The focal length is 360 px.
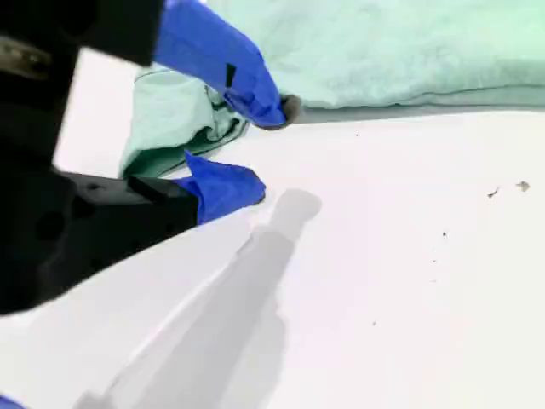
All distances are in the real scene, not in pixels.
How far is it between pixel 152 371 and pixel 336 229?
83 millimetres

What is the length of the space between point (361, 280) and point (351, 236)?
2.0cm

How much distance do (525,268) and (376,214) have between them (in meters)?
0.048

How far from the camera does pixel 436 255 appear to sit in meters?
0.117

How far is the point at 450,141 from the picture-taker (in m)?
0.147

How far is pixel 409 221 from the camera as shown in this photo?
0.129 m

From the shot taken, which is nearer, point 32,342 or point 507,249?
point 507,249

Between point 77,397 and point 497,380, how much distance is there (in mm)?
133

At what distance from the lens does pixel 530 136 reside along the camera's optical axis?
134 mm

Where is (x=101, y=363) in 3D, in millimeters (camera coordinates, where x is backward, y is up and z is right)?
(-137, -67, -69)

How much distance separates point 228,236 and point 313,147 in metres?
0.062

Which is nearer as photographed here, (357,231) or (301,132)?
(357,231)

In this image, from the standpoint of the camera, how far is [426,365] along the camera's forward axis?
3.84 inches

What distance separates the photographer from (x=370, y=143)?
0.537 ft

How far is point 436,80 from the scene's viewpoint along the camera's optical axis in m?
0.162

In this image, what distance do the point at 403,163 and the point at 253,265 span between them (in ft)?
0.245

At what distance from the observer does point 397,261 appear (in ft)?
0.395

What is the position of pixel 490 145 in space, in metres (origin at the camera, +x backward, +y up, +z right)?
(-0.138, 0.021, 0.074)

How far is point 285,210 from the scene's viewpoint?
0.154 m

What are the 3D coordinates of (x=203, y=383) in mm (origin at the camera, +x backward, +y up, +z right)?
(-117, -64, -28)
